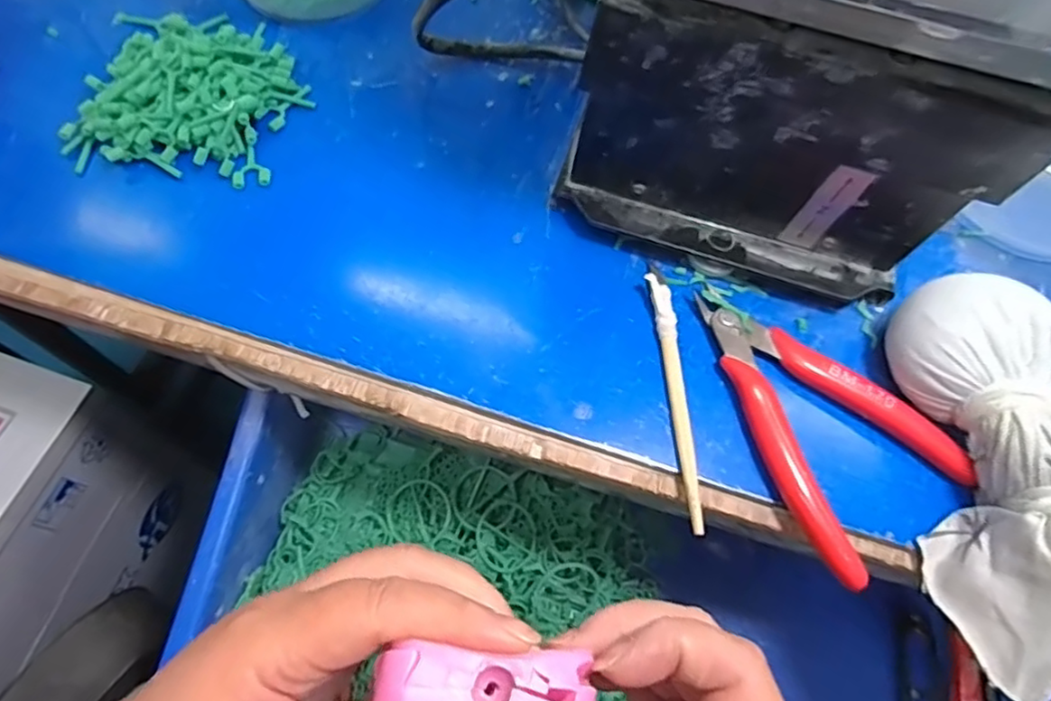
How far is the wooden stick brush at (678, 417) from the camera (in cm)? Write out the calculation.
Opposite edges: (654, 268), (704, 535)
True size across the view ≈ 11.3 cm
Size in pixels = √((704 - 654)² + (535 - 268)²) = 272 px
Focal length ≈ 610 px
Depth = focal length × true size / size in pixels = 610 × 11.3 / 272 = 25.3 cm
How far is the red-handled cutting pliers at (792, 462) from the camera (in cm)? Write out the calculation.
Opposite edges: (697, 296), (863, 588)
True size across the view ≈ 13.7 cm
Size in pixels = √((863 - 697)² + (588 - 296)²) = 336 px
Depth = focal length × true size / size in pixels = 610 × 13.7 / 336 = 24.9 cm
